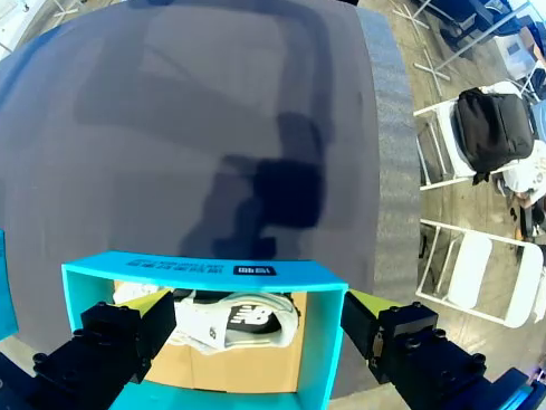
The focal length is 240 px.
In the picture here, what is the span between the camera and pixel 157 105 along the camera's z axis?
1.218ft

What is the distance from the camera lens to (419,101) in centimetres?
134.0

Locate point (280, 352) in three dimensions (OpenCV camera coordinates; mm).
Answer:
(18, 273, 377)

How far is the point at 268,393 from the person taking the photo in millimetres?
365

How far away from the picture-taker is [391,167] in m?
0.425

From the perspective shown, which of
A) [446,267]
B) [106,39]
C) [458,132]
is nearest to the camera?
[106,39]

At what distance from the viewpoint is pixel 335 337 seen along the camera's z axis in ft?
0.845

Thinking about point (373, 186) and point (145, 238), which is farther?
point (373, 186)

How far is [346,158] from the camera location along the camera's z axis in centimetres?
41.1

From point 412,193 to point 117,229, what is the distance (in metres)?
0.576

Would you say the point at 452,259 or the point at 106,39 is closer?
the point at 106,39

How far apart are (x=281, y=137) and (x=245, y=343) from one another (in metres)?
0.331

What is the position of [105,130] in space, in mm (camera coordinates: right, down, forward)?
(-321, -146, 355)

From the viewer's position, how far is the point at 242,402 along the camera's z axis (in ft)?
1.083

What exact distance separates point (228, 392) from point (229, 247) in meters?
0.308

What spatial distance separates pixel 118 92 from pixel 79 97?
0.114 meters

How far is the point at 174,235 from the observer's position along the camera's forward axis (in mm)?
367
